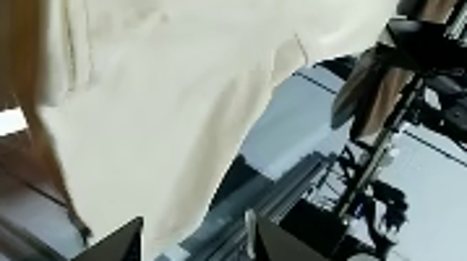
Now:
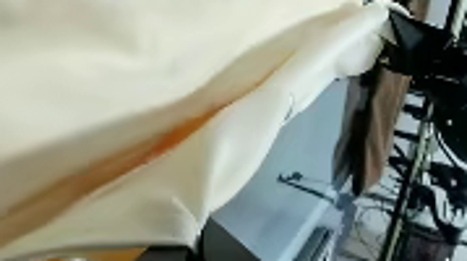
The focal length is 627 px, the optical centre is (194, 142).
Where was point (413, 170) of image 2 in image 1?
[362, 177]
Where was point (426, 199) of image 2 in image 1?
[367, 208]
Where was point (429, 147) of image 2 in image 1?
[381, 160]
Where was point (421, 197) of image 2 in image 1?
[362, 204]
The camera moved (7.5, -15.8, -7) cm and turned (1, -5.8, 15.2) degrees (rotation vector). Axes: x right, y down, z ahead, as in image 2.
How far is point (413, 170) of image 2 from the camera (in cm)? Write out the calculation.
Same point in image 1: (362, 177)
Lens distortion: small
With the camera's turn undone = (362, 177) rotated by (-1, 5.8, -15.2) degrees = (436, 134)
Parallax in y = 134 − 170 = -36 px
Pixels from centre = 134 − 142 = -8 px
Depth = (focal length × move down − pixels from centre × move ahead) ÷ parallax = (627 × (-15.8) − (-8) × (-7)) ÷ (-36) = (-9906.6 − 56) ÷ (-36) = -9962.6 ÷ (-36) = 276.7 cm
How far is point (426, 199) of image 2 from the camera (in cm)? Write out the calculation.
Same point in image 1: (367, 208)
Lens distortion: small
With the camera's turn undone = (367, 208) rotated by (-1, 5.8, -15.2) degrees = (450, 163)
Parallax in y = 163 − 199 = -36 px
Pixels from centre = 163 − 142 = 21 px
Depth = (focal length × move down − pixels from centre × move ahead) ÷ parallax = (627 × (-15.8) − 21 × (-7)) ÷ (-36) = (-9906.6 − (-147)) ÷ (-36) = -9759.6 ÷ (-36) = 271.1 cm
